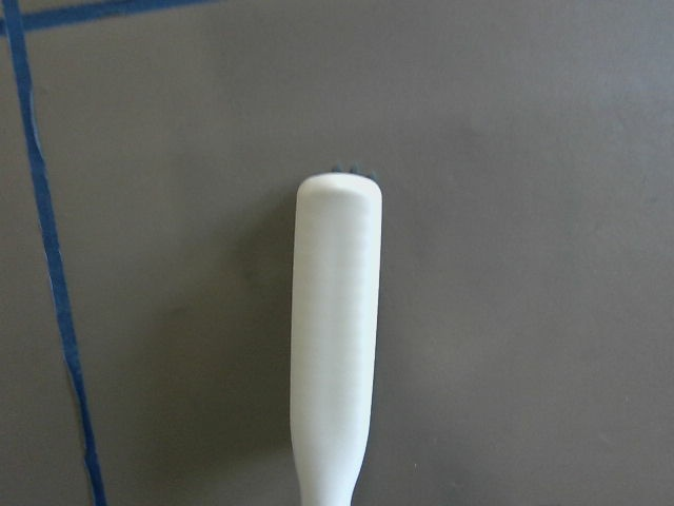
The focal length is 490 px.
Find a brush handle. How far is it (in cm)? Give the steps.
Position in the image: (338, 220)
Opposite edges: (292, 338), (374, 341)
Apparent span = √((374 - 292)² + (341 - 338)²) = 82 px
Real span ≈ 4.1 cm
Depth = focal length · real span / apparent span = 490 · 4.1 / 82 = 24.5 cm
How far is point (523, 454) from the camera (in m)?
0.290
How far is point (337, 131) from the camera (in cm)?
27.2
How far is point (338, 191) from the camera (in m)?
0.226
